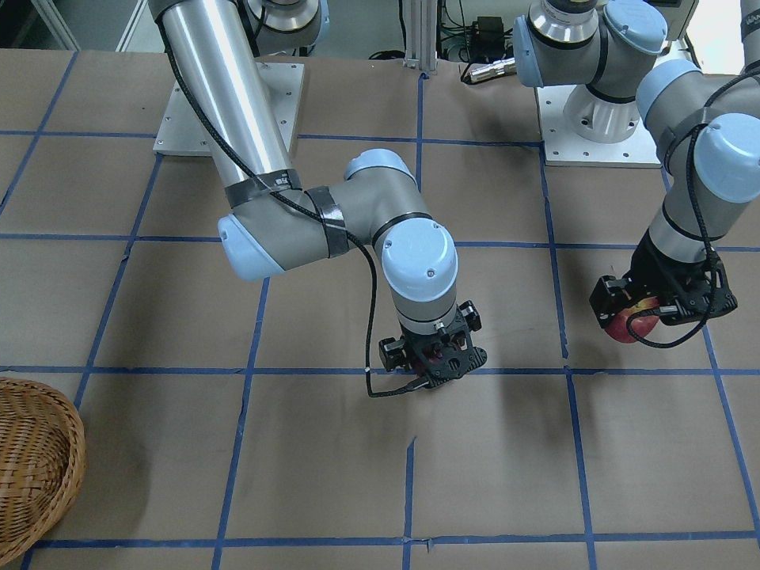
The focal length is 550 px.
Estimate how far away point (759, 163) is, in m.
0.50
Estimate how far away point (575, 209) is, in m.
1.03
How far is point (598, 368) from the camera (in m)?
0.87
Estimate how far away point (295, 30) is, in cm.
93.3
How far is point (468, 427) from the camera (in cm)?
81.5
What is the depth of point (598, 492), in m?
0.77
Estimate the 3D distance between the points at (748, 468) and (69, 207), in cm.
119.7
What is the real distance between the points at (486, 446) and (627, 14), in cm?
74.2
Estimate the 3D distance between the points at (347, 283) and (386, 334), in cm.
11.9
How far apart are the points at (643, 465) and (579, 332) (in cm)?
22.1
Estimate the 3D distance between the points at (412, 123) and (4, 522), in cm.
89.4
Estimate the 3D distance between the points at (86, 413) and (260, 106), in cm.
54.4
